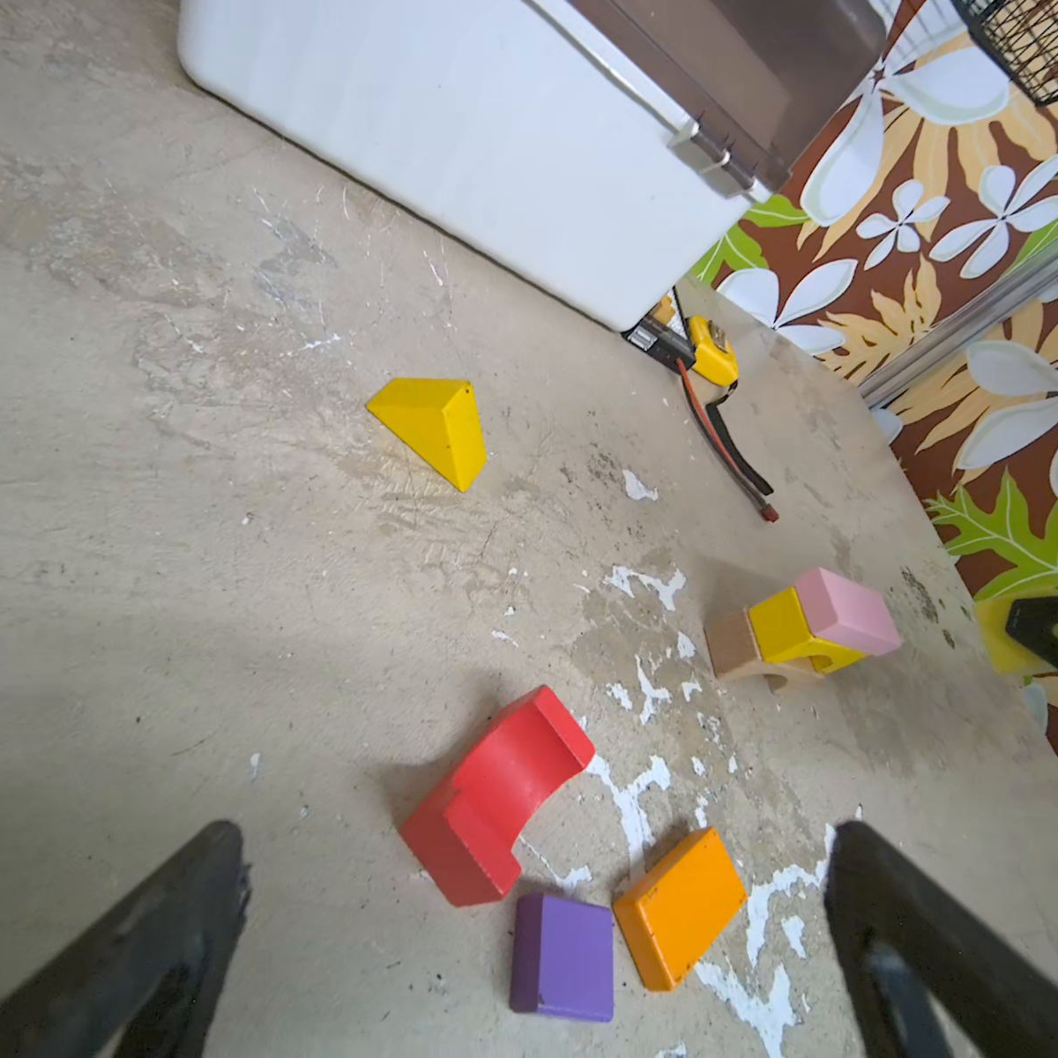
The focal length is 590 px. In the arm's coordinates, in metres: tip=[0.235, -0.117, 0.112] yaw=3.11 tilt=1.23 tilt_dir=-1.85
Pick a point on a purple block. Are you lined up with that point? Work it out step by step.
Purple block: at (561, 960)
Going straight down, the gripper lands at: (303, 940)
Offset right in the picture ≈ 0.077 m
Offset up in the picture ≈ -0.003 m
Picture right, in the arm's axes = (cos(yaw), sin(yaw)) = (cos(3.11), sin(3.11)) = (-1.000, 0.032)
Picture up, in the arm's axes = (-sin(yaw), cos(yaw)) = (-0.032, -1.000)
Move = offset right * picture right + offset up * picture up = 0.077 * (-1.000, 0.032) + (-0.003) * (-0.032, -1.000) = (-0.077, 0.005) m
New position = tip + move = (0.235, -0.117) + (-0.077, 0.005) = (0.158, -0.112) m
Length of the move = sqrt((-0.077)^2 + 0.005^2) = 0.077 m
Lined up (within 0.02 m)? 0.077 >= 0.02, so no
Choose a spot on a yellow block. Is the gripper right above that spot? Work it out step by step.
Yellow block: at (426, 409)
Going straight down, the gripper lands at: (303, 940)
Offset right in the picture ≈ 0.001 m
Offset up in the picture ≈ 0.179 m
Picture right, in the arm's axes = (cos(yaw), sin(yaw)) = (cos(3.11), sin(3.11)) = (-1.000, 0.032)
Picture up, in the arm's axes = (-sin(yaw), cos(yaw)) = (-0.032, -1.000)
Move = offset right * picture right + offset up * picture up = 0.001 * (-1.000, 0.032) + 0.179 * (-0.032, -1.000) = (-0.007, -0.179) m
New position = tip + move = (0.235, -0.117) + (-0.007, -0.179) = (0.228, -0.296) m
Length of the move = sqrt((-0.007)^2 + (-0.179)^2) = 0.179 m
Lined up (within 0.02 m)? 0.179 >= 0.02, so no
